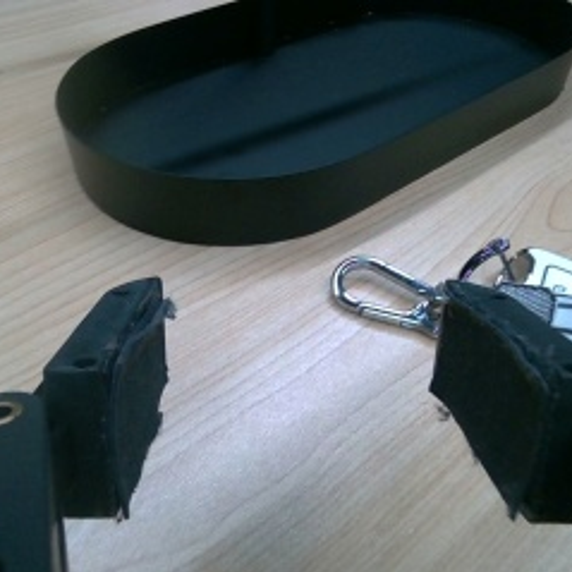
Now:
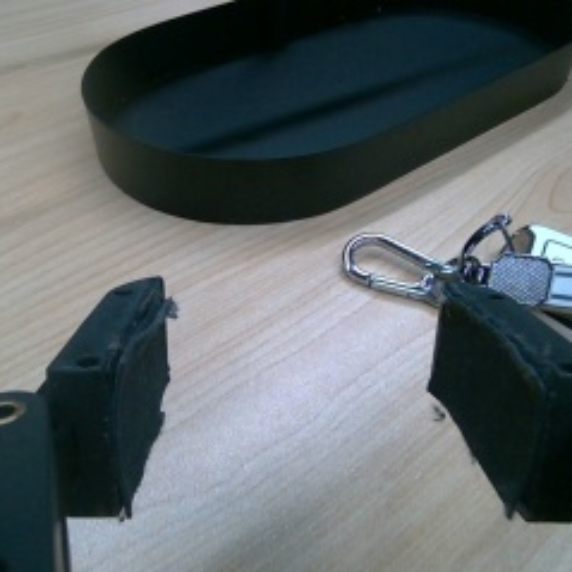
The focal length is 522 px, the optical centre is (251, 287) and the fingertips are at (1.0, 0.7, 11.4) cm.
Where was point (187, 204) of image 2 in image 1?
[168, 224]
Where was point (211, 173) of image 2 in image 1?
[193, 192]
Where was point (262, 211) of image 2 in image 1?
[246, 232]
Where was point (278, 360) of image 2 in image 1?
[265, 396]
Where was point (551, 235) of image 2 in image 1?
[551, 260]
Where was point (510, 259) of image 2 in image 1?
[510, 287]
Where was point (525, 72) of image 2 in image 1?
[521, 83]
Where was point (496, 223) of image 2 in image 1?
[494, 248]
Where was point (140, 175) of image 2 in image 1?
[118, 194]
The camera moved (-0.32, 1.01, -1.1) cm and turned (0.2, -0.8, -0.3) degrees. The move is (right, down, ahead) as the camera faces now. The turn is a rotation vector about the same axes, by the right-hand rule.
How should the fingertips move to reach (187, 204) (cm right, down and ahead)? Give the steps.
Match in image 1: (168, 224)
Lens distortion: small
With the camera's turn undone = (168, 224) rotated by (-0.2, 0.8, 0.3) degrees = (176, 226)
Parallax in y = 226 − 204 = 22 px
Pixels from centre = 226 − 287 = -61 px
Depth = (focal length × move down − pixels from centre × move ahead) ÷ parallax = (522 × 1.01 − (-61) × (-1.1)) ÷ 22 = (527.22 − 67.1) ÷ 22 = 460.12 ÷ 22 = 20.9 cm
Right of the camera = (x − centre x) × depth ÷ focal length = (187 − 251) × 20.9 ÷ 522 = -2.6 cm
Down from the camera = (y − centre y) × depth ÷ focal length = (204 − 287) × 20.9 ÷ 522 = -3.3 cm
Offset = (right, down, depth) − fingertips = (-2.6, -3.3, 20.9) − (1.0, 0.7, 11.4) = (-3.6, -4.0, 9.5) cm
If I closed now, would that point be between the fingertips? no
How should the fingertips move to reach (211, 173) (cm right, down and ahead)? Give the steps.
Match in image 1: (193, 192)
Lens distortion: small
With the camera's turn undone = (193, 192) rotated by (-0.2, 0.8, 0.3) degrees = (201, 194)
Parallax in y = 194 − 173 = 21 px
Pixels from centre = 194 − 287 = -93 px
Depth = (focal length × move down − pixels from centre × move ahead) ÷ parallax = (522 × 1.01 − (-93) × (-1.1)) ÷ 21 = (527.22 − 102.3) ÷ 21 = 424.92 ÷ 21 = 20.2 cm
Right of the camera = (x − centre x) × depth ÷ focal length = (211 − 251) × 20.2 ÷ 522 = -1.5 cm
Down from the camera = (y − centre y) × depth ÷ focal length = (173 − 287) × 20.2 ÷ 522 = -4.4 cm
Offset = (right, down, depth) − fingertips = (-1.5, -4.4, 20.2) − (1.0, 0.7, 11.4) = (-2.5, -5.1, 8.8) cm
If I closed now, would that point be between the fingertips? no
